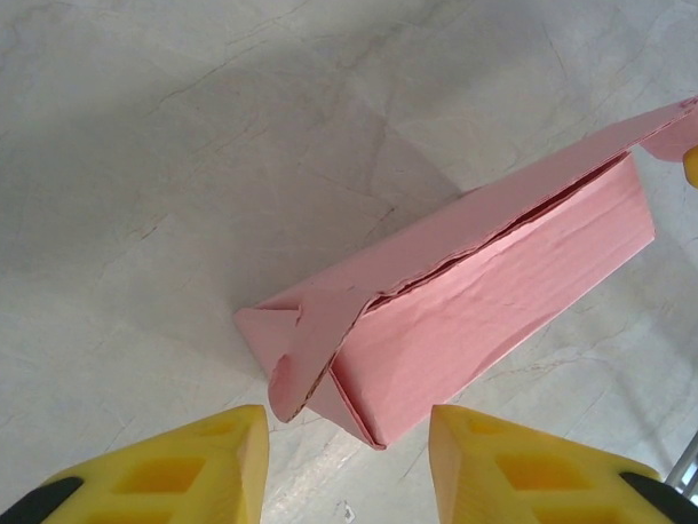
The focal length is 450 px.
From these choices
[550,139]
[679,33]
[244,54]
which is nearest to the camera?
[244,54]

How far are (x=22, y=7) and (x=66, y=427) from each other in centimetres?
17.5

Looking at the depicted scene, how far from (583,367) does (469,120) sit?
0.18 metres

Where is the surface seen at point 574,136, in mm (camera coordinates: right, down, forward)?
(163, -90, 322)

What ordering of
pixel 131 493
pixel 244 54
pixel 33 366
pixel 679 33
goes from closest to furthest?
pixel 131 493 → pixel 33 366 → pixel 244 54 → pixel 679 33

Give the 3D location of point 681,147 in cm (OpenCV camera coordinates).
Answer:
(12.9, -4.5, 17.3)

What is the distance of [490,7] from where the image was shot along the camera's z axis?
0.30m

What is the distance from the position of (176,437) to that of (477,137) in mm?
259

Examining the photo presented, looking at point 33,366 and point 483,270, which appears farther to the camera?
point 33,366

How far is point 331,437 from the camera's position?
22.6 centimetres

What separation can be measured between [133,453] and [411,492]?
20.8 cm

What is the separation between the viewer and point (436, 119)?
0.888ft

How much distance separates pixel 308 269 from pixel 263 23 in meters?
0.13

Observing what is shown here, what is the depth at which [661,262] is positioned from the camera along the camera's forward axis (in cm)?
35.3

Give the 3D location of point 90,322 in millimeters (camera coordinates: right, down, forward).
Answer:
(-108, 25, 186)

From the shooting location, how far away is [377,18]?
25.9 cm

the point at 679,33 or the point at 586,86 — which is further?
the point at 679,33

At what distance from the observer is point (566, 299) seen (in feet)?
0.52

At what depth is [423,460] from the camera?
0.25 metres

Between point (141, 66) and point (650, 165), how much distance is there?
1.215 feet

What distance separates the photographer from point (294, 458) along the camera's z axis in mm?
217

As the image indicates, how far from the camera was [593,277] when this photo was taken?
0.538 ft

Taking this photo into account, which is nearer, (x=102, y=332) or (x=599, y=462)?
(x=599, y=462)
